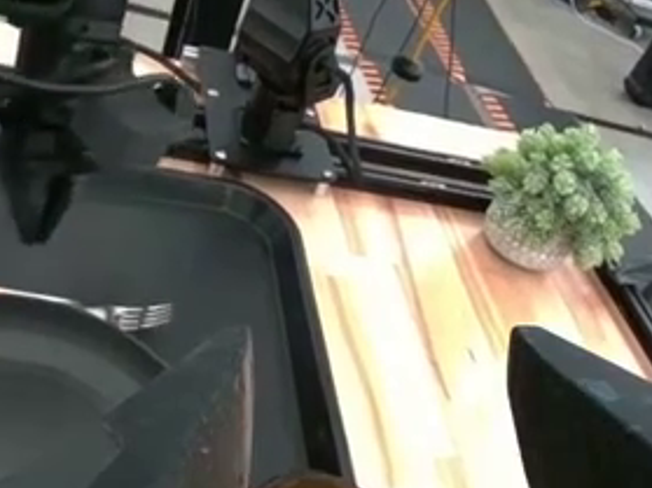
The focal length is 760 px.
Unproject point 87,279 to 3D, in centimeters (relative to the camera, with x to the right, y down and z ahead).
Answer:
(-17.8, 2.6, 56.6)

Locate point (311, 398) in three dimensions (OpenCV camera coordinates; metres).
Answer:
(-0.010, 0.109, 0.540)

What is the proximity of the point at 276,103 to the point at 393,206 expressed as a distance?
0.544ft

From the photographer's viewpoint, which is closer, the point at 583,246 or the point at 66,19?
the point at 66,19

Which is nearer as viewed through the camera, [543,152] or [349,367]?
[349,367]

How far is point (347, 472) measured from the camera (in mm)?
491

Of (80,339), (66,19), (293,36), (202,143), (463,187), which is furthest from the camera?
(463,187)

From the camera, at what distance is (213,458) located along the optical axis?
0.252 feet

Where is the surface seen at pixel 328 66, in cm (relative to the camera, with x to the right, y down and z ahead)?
(0.2, -16.1, 68.3)

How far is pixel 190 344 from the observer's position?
553mm

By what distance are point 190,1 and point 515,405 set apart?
112.5 cm

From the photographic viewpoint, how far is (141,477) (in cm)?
6.3

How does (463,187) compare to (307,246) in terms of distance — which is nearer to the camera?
(307,246)

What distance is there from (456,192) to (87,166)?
454mm

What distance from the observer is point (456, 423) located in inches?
22.95

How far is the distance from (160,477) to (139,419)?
0.49 inches

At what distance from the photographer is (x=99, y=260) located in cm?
58.4

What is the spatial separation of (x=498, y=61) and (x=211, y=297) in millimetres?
3272

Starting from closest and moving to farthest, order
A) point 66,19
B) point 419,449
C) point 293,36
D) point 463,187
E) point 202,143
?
point 66,19
point 419,449
point 293,36
point 202,143
point 463,187

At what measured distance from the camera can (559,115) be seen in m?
3.367

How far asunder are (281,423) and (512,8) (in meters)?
4.186

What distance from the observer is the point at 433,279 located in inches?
27.93

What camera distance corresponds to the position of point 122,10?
1.429 ft
